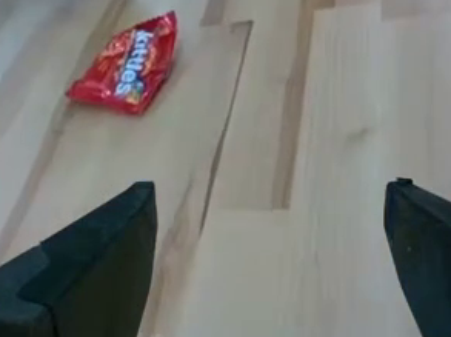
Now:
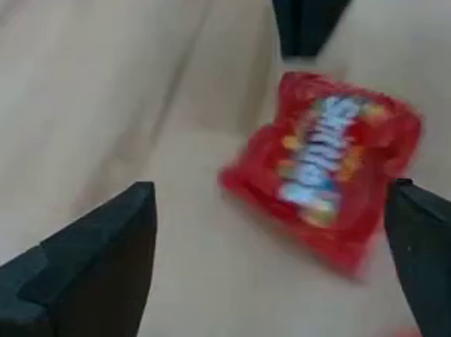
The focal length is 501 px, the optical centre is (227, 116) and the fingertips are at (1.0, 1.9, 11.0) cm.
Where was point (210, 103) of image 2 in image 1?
[245, 183]
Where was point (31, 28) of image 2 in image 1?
[84, 136]
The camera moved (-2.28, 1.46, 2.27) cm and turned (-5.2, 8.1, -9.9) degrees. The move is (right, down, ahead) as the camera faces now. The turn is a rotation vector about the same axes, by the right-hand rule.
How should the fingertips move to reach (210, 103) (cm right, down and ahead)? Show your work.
Match in image 1: (245, 183)
Lens distortion: small
With the camera's turn undone = (245, 183) rotated by (5.2, -8.1, 9.9) degrees = (167, 134)
Parallax in x = 167 - 210 = -43 px
Pixels from centre = 167 - 227 = -60 px
Depth = (focal length * move right - pixels from centre * move ahead) / parallax = (501 * (-2.28) - (-60) * 2.27) / (-43) = (-1142.28 - (-136.2)) / (-43) = -1006.08 / (-43) = 23.4 cm
Right of the camera = (x - centre x) * depth / focal length = (210 - 227) * 23.4 / 501 = -0.8 cm
Down from the camera = (y - centre y) * depth / focal length = (103 - 116) * 23.4 / 501 = -0.6 cm
Offset = (right, down, depth) - fingertips = (-0.8, -0.6, 23.4) - (1.0, 1.9, 11.0) = (-1.8, -2.5, 12.4) cm
Between the fingers? no
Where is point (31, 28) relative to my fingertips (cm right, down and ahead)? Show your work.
Match in image 1: (84, 136)
Lens distortion: small
With the camera's turn undone = (84, 136) rotated by (5.2, -8.1, 9.9) degrees = (6, 58)
Parallax in y = 58 - 28 = 30 px
Pixels from centre = 58 - 116 = -58 px
Depth = (focal length * move down - pixels from centre * move ahead) / parallax = (501 * 1.46 - (-58) * 2.27) / 30 = (731.46 - (-131.66)) / 30 = 863.12 / 30 = 28.8 cm
Right of the camera = (x - centre x) * depth / focal length = (31 - 227) * 28.8 / 501 = -11.3 cm
Down from the camera = (y - centre y) * depth / focal length = (28 - 116) * 28.8 / 501 = -5.1 cm
Offset = (right, down, depth) - fingertips = (-11.3, -5.1, 28.8) - (1.0, 1.9, 11.0) = (-12.3, -7.0, 17.8) cm
Between the fingers? no
